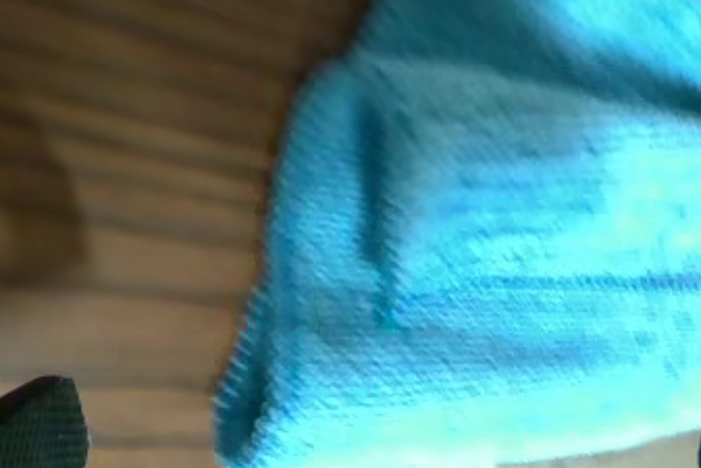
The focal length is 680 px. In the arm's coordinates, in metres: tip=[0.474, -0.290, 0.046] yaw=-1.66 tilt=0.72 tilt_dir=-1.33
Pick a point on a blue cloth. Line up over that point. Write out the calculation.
Blue cloth: pixel (577, 217)
Where the gripper would land: (216, 296)
Offset right in the image ≈ 0.074 m
Offset up in the image ≈ 0.010 m
Image right, in the arm's axes = (cos(yaw), sin(yaw)) = (cos(-1.66), sin(-1.66)) = (-0.089, -0.996)
Image up, in the arm's axes = (-sin(yaw), cos(yaw)) = (0.996, -0.089)
Move = offset right * image right + offset up * image up = 0.074 * (-0.089, -0.996) + 0.010 * (0.996, -0.089) = (0.003, -0.075) m
Goal = tip + move = (0.474, -0.290) + (0.003, -0.075) = (0.477, -0.365) m
Length of the move = sqrt(0.003^2 + (-0.075)^2) = 0.075 m
Lined up already (within 0.02 m)? 0.075 >= 0.02, so no
